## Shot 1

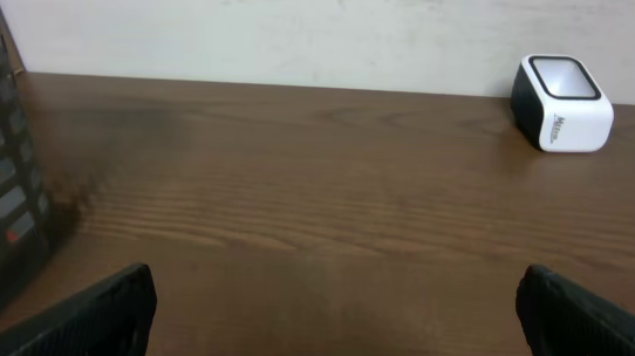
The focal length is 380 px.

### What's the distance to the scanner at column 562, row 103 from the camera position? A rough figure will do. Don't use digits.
seventeen inches

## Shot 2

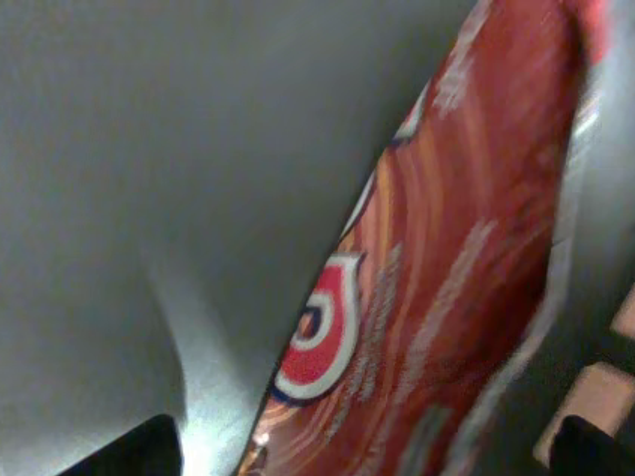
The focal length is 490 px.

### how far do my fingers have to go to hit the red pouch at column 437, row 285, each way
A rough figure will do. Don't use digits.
right by one inch / up by one inch / forward by one inch

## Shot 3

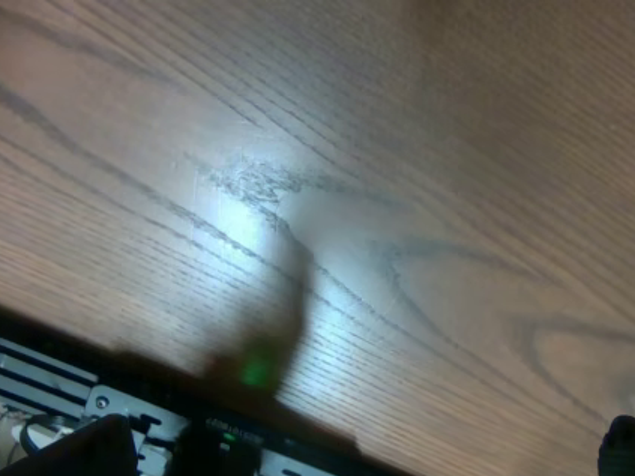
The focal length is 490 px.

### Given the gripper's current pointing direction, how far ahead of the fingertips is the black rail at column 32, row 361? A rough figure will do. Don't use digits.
eight inches

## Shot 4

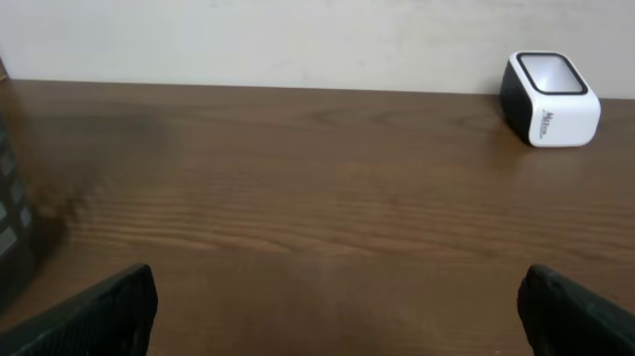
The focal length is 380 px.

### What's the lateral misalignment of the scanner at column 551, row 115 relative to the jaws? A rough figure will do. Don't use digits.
right by ten inches

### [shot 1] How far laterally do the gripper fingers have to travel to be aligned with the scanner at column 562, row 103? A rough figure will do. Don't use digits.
right by ten inches

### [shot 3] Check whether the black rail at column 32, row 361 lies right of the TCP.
no

